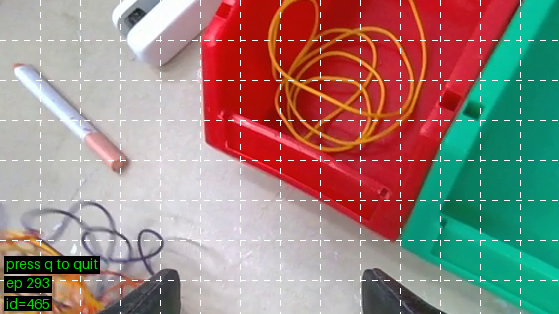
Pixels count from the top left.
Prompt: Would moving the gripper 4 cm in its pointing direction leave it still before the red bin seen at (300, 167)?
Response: yes

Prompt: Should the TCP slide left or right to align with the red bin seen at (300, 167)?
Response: right

